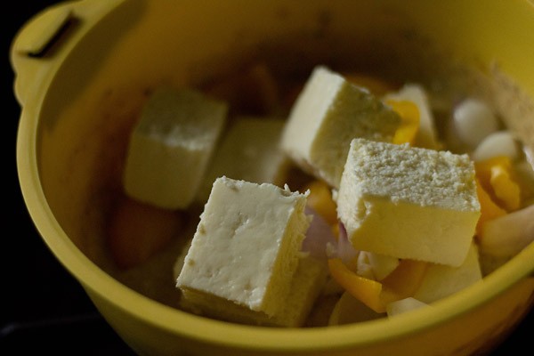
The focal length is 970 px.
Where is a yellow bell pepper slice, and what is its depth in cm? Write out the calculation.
Location: (361, 287)
Edges: (328, 264), (387, 303)
Apparent size = sqrt((387 - 328)^2 + (303 - 264)^2) = 71 px
True size: about 1.5 cm
Depth = focal length * true size / apparent size = 970 * 1.5 / 71 = 20.5 cm
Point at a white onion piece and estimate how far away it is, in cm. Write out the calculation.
Location: (318, 236)
Edges: (312, 208), (319, 258)
Apparent size = sqrt((319 - 312)^2 + (258 - 208)^2) = 50 px
True size: about 1.1 cm
Depth = focal length * true size / apparent size = 970 * 1.1 / 50 = 21.3 cm
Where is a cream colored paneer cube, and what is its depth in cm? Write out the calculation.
Location: (288, 310)
Edges: (183, 308), (324, 285)
Apparent size = sqrt((324 - 183)^2 + (308 - 285)^2) = 143 px
True size: about 3.0 cm
Depth = focal length * true size / apparent size = 970 * 3.0 / 143 = 20.3 cm
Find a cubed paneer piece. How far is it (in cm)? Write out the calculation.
Location: (246, 249)
Edges: (210, 313), (278, 187)
Apparent size = sqrt((278 - 210)^2 + (313 - 187)^2) = 143 px
True size: about 2.8 cm
Depth = focal length * true size / apparent size = 970 * 2.8 / 143 = 19.0 cm
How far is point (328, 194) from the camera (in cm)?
22.7
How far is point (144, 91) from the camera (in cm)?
25.2
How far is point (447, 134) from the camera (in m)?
0.248
